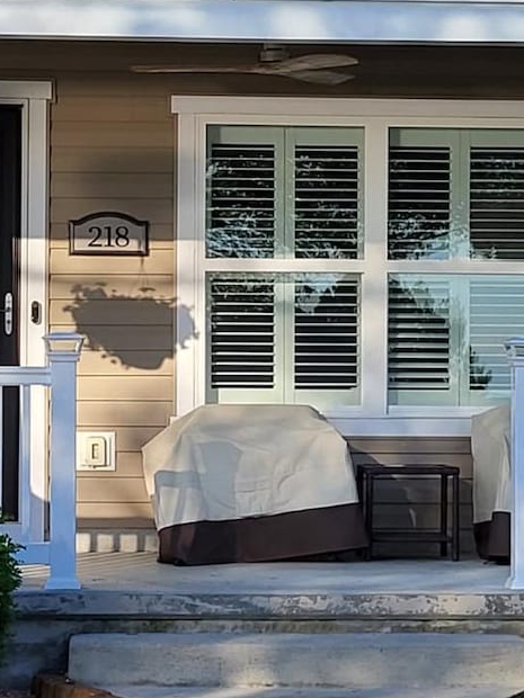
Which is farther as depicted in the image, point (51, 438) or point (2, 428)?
point (2, 428)

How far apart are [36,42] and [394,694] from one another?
372 centimetres

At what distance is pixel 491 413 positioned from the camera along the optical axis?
23.9 ft

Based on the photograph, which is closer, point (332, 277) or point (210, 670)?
point (210, 670)

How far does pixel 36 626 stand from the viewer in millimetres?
5893

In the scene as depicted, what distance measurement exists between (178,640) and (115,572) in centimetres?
102

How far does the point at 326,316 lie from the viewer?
7.87 meters

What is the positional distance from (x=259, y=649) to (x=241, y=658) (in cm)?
7

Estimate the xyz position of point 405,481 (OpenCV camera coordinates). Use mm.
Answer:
(679, 628, 7689)

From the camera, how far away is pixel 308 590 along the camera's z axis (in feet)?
19.7

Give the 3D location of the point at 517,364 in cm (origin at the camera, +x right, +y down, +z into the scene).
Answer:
(94, 6, 598)

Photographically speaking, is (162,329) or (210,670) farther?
(162,329)

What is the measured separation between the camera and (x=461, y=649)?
5.66 metres

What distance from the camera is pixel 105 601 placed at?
19.4ft

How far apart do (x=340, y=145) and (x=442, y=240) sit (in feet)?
2.20

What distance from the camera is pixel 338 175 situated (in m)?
7.91

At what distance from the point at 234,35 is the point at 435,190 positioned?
2085 mm

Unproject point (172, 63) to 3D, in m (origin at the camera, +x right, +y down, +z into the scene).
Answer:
(-0.42, -1.34, 7.73)

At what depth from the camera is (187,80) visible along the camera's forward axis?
7844mm

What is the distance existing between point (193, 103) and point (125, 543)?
2.12 meters

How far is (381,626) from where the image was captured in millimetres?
5939
